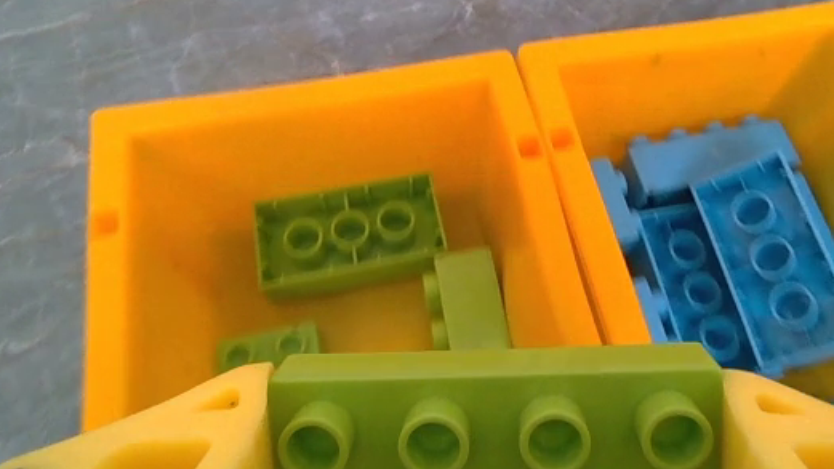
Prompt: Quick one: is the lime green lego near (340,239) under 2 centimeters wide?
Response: No.

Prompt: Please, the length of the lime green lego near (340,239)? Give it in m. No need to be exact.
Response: 0.06 meters.

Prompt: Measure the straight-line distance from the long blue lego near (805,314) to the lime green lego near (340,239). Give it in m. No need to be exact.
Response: 0.15 meters.

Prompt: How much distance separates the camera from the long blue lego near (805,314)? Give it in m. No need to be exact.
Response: 0.19 meters.

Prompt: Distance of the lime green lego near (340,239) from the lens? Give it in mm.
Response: 219 millimeters.

